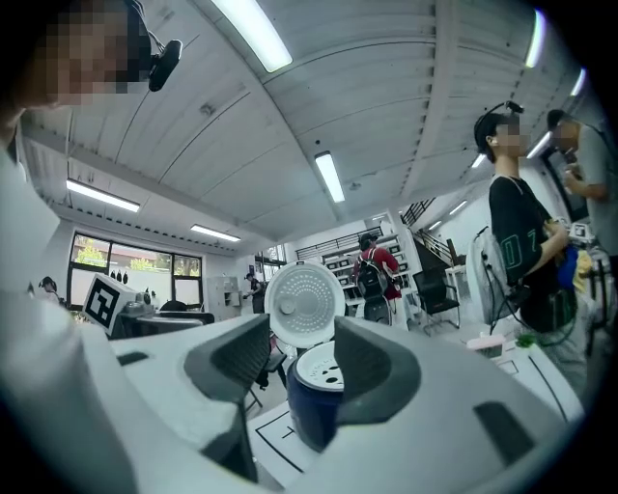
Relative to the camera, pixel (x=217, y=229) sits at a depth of 3.32 m.
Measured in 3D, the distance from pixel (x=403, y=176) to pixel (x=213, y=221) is 4.17 m.
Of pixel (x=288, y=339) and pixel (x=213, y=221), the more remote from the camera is pixel (x=213, y=221).
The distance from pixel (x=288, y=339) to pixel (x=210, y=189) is 2.49 m.
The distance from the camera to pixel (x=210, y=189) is 2.03 m.
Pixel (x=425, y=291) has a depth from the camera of 1.81 m.
